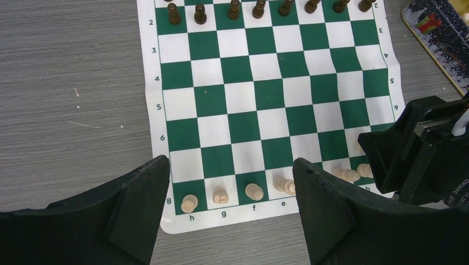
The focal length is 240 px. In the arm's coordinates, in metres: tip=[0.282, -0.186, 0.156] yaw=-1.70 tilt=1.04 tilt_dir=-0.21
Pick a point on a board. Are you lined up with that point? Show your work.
Board: pixel (269, 86)
Spot straight below the gripper: (218, 168)
Error right in the picture ≈ 0.064 m
Error up in the picture ≈ 0.101 m
Picture right, in the arm's axes = (cos(yaw), sin(yaw)) = (cos(-1.70), sin(-1.70)) = (-0.129, -0.992)
Picture up, in the arm's axes = (-sin(yaw), cos(yaw)) = (0.992, -0.129)
Move = error right × picture right + error up × picture up = 0.064 × (-0.129, -0.992) + 0.101 × (0.992, -0.129) = (0.092, -0.077) m
New position = tip + move = (0.282, -0.186) + (0.092, -0.077) = (0.374, -0.263) m
Length of the move = √(0.092² + (-0.077)²) = 0.120 m
Lined up (within 0.02 m)? 0.120 ≥ 0.02, so no
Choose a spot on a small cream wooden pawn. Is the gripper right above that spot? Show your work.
Small cream wooden pawn: pixel (253, 190)
Spot straight below the gripper: (218, 168)
Error right in the picture ≈ 0.036 m
Error up in the picture ≈ -0.026 m
Picture right, in the arm's axes = (cos(yaw), sin(yaw)) = (cos(-1.70), sin(-1.70)) = (-0.129, -0.992)
Picture up, in the arm's axes = (-sin(yaw), cos(yaw)) = (0.992, -0.129)
Move = error right × picture right + error up × picture up = 0.036 × (-0.129, -0.992) + (-0.026) × (0.992, -0.129) = (-0.030, -0.032) m
New position = tip + move = (0.282, -0.186) + (-0.030, -0.032) = (0.252, -0.218) m
Length of the move = √((-0.030)² + (-0.032)²) = 0.044 m
Lined up (within 0.02 m)? 0.044 ≥ 0.02, so no
